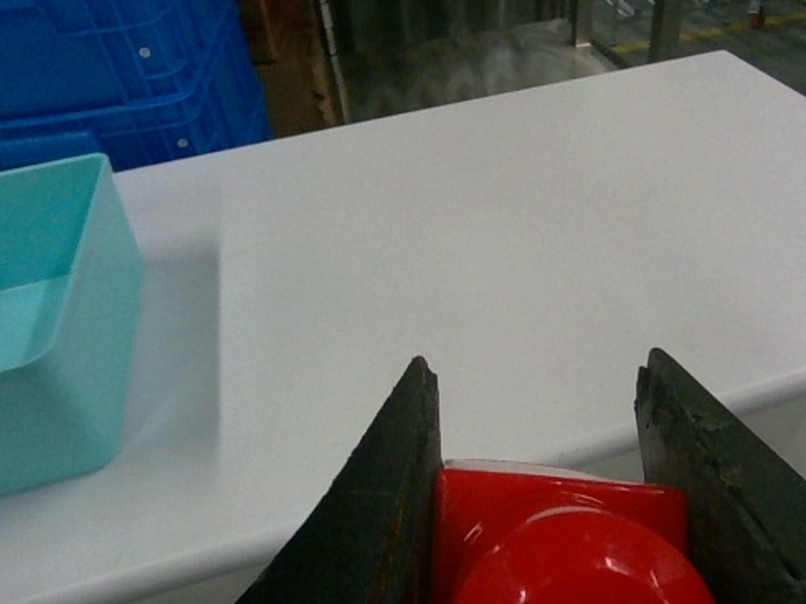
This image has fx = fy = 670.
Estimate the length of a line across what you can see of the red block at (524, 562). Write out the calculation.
True size ≈ 2.9 cm
Opposite edges: (433, 562), (689, 562)
Size in pixels = 689 - 433 = 256 px
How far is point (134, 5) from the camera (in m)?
0.662
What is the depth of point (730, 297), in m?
0.496
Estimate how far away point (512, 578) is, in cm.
6.5
